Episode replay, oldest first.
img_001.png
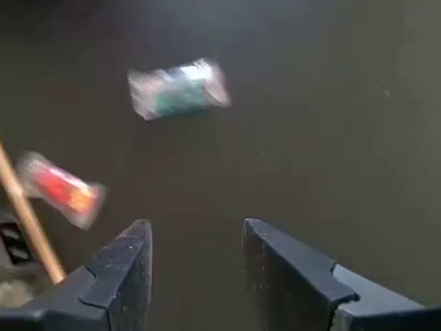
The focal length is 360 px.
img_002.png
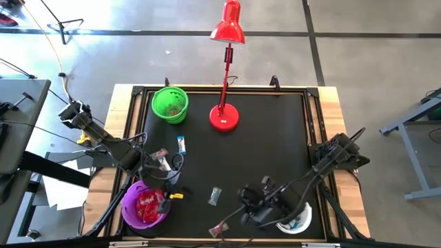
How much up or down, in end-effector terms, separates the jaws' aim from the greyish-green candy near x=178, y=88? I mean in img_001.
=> up: 0.015 metres
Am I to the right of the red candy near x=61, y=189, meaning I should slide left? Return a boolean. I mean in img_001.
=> true
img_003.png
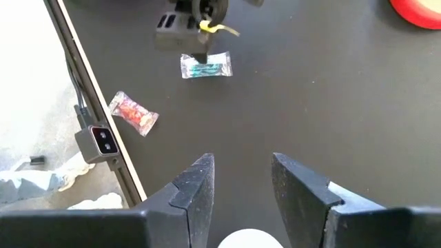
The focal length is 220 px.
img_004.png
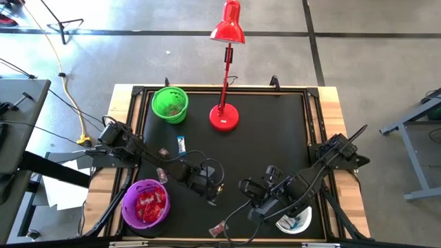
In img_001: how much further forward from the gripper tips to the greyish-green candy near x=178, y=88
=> 0.226 metres
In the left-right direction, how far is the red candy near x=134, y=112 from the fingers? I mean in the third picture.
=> left: 0.153 metres
